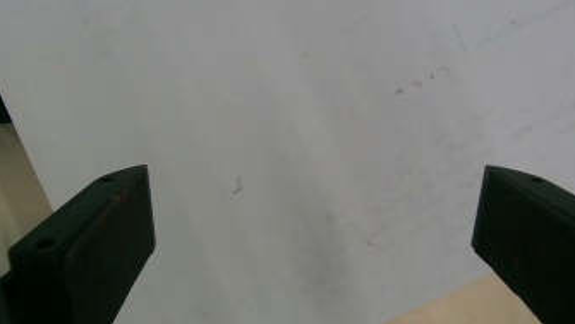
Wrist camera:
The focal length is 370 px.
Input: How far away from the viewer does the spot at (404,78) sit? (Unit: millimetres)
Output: The camera is 215mm from the spot at (404,78).
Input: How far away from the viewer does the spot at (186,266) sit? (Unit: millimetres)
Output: The camera is 208mm from the spot at (186,266).
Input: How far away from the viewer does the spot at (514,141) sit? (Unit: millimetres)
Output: The camera is 218mm from the spot at (514,141).
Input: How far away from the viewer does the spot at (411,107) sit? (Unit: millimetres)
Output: The camera is 215mm from the spot at (411,107).
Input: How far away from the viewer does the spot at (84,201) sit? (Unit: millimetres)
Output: The camera is 75mm from the spot at (84,201).
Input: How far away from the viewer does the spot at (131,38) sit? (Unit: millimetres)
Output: The camera is 208mm from the spot at (131,38).
